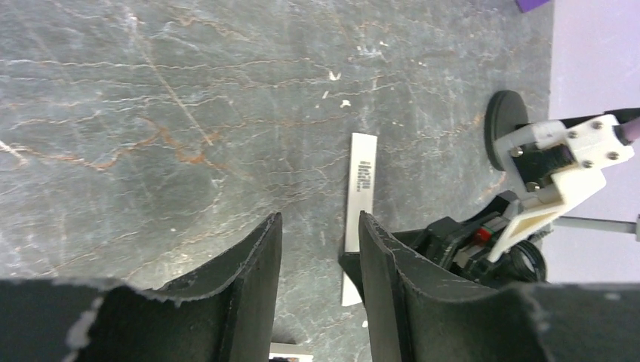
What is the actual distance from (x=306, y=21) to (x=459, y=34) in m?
0.229

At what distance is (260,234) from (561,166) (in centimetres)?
15.8

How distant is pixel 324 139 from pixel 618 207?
57.2 cm

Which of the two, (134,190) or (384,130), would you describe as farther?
(384,130)

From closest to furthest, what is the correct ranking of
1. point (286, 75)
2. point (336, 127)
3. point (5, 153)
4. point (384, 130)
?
point (5, 153) → point (286, 75) → point (336, 127) → point (384, 130)

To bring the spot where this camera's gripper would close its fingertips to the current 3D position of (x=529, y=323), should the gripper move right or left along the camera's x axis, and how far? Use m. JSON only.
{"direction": "right", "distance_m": 0.023}

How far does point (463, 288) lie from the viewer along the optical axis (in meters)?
0.068

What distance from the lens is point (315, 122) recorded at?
0.847 ft

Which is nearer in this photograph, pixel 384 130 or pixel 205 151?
pixel 205 151

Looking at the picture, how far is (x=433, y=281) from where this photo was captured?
0.075 m

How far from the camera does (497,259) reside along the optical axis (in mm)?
184

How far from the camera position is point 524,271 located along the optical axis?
0.195 meters

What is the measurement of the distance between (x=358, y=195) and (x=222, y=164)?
0.414ft

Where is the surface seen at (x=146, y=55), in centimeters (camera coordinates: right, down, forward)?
(-10.1, -7.1, 18.2)

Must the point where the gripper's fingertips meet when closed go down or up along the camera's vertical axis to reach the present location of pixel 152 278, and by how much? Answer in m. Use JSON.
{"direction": "down", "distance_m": 0.038}

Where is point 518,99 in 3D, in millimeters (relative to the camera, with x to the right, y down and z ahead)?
(276, -116, 460)

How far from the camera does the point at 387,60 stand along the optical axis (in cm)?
30.8

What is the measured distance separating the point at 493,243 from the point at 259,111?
0.170 m

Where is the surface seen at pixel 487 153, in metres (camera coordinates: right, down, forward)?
(0.222, -0.038, 0.443)

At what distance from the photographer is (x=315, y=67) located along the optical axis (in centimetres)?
25.6

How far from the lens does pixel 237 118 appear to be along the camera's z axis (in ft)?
0.714

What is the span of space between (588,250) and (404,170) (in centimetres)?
46.9

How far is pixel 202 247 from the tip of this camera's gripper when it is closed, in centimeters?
9.8

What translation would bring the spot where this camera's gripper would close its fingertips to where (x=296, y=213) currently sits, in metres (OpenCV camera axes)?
(-0.020, 0.006, 0.101)

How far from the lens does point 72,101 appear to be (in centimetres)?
16.3

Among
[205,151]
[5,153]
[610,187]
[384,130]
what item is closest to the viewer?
[5,153]

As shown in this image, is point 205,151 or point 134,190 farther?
point 205,151
